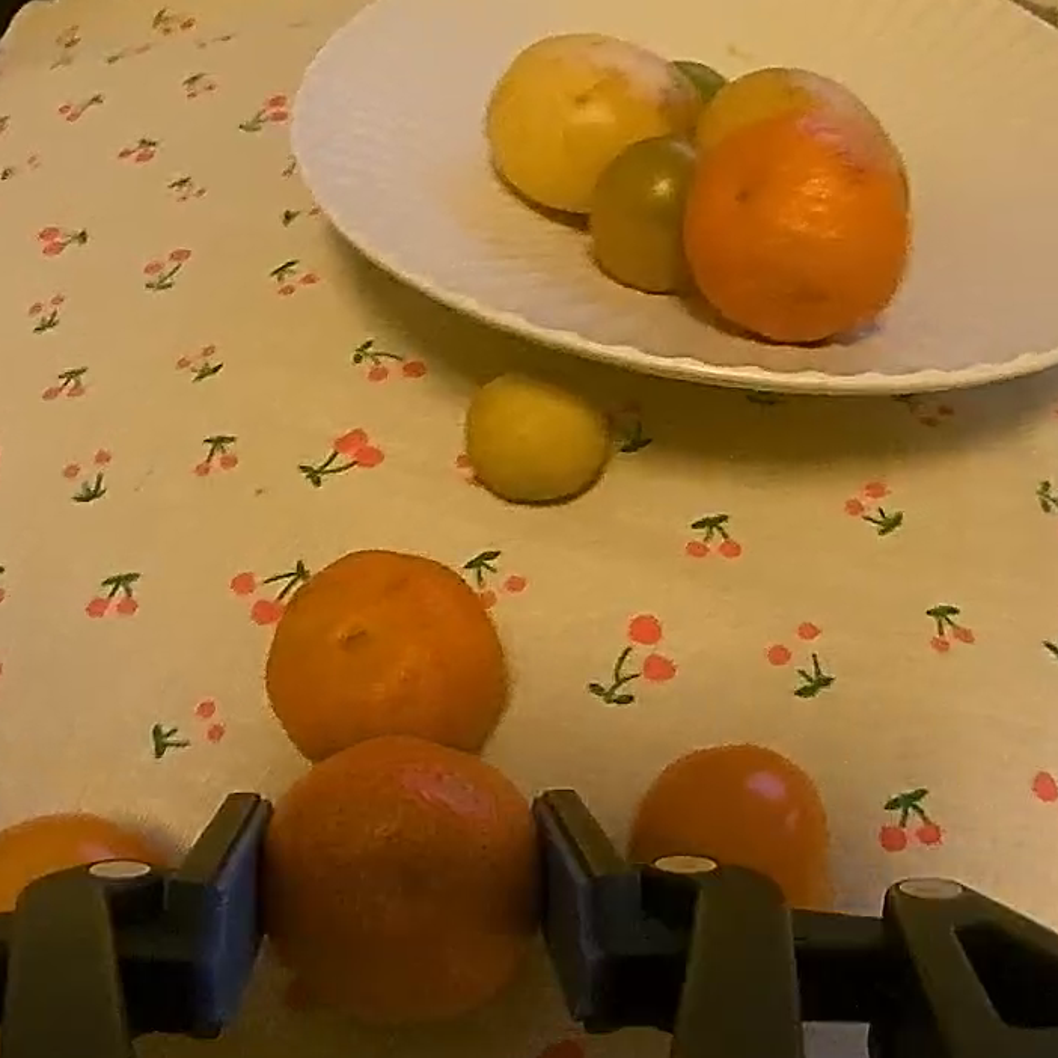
1. If the small yellow fruit located at x=538, y=443 were exchanged with the orange located at x=379, y=648, would the small yellow fruit located at x=538, y=443 have to travel rightward in the camera's view?
a. yes
b. no
b. no
2. Panning which way, right or left, would be a mistake if you want the white plate located at x=1049, y=205 centred in the shot?
a. right
b. left
b. left
3. Sliding a ruler held flat across the picture from its top edge downward, which of the orange located at x=379, y=648 or the small yellow fruit located at x=538, y=443 does the ruler reach first?
a. the orange
b. the small yellow fruit
b. the small yellow fruit
4. Splitting the picture with one vertical line so the small yellow fruit located at x=538, y=443 and the orange located at x=379, y=648 land on different sides, which side gets the small yellow fruit located at x=538, y=443: right or left?
a. right
b. left
a. right
